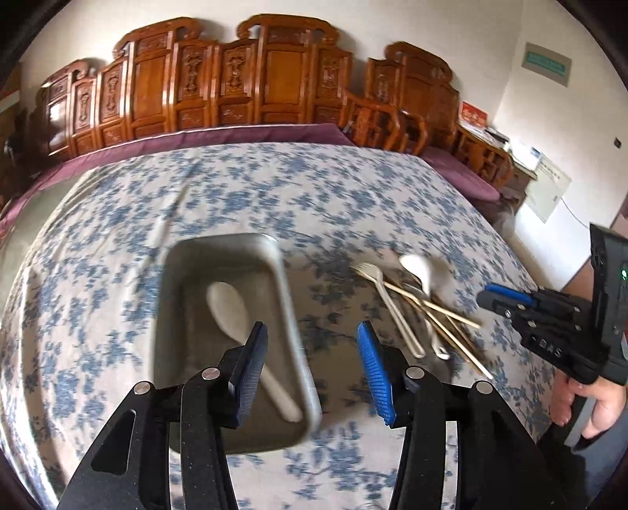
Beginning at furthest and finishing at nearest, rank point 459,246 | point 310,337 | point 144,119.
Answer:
1. point 144,119
2. point 459,246
3. point 310,337

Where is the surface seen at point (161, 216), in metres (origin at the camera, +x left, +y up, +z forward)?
(0.249, 0.083, 0.334)

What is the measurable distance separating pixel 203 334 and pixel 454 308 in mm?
321

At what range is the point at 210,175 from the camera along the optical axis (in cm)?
43.4

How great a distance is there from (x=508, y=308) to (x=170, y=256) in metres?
0.331

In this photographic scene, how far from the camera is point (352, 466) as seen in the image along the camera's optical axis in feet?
0.521

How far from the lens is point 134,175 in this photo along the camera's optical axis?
41.7cm

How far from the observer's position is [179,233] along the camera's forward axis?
315 mm

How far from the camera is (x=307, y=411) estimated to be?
0.616ft

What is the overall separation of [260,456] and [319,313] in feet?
0.539

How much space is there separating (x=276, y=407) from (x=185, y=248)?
187mm

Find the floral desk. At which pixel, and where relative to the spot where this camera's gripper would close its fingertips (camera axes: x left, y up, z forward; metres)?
[314,204], offset (-0.002, 0.142, 0.276)

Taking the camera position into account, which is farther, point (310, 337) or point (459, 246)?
point (459, 246)

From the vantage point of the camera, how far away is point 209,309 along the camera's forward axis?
0.243 meters

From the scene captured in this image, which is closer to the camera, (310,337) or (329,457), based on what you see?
(329,457)

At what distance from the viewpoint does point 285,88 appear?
0.971m

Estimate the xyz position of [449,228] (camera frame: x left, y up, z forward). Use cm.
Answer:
(-27.9, 8.0, 43.6)

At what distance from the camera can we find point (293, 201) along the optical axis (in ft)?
1.325
